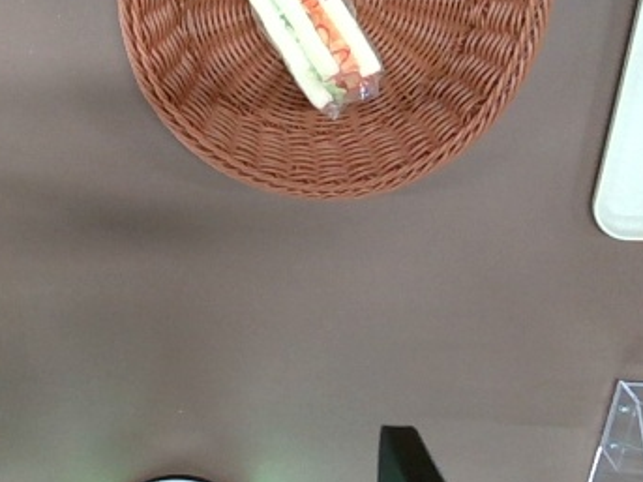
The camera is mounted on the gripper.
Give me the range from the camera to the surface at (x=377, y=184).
The camera is 552 millimeters from the surface at (x=377, y=184).
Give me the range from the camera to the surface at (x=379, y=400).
The camera is 703 millimeters from the surface at (x=379, y=400).
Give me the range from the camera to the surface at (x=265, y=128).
The camera is 564 millimeters from the surface at (x=265, y=128).
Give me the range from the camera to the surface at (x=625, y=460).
The camera is 748 millimeters from the surface at (x=625, y=460).
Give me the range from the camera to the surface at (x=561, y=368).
The camera is 702 millimeters from the surface at (x=561, y=368).
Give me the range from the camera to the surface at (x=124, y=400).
The camera is 683 millimeters from the surface at (x=124, y=400).
